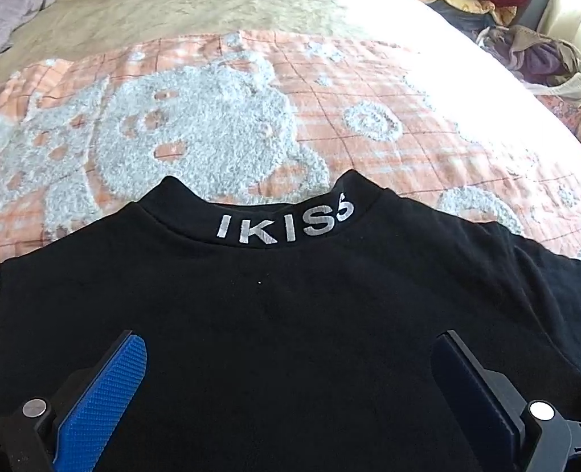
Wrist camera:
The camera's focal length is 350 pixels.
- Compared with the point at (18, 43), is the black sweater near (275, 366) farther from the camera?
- no
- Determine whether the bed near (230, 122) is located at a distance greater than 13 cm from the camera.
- yes
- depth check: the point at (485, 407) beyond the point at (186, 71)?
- no
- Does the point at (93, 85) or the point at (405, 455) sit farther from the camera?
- the point at (93, 85)
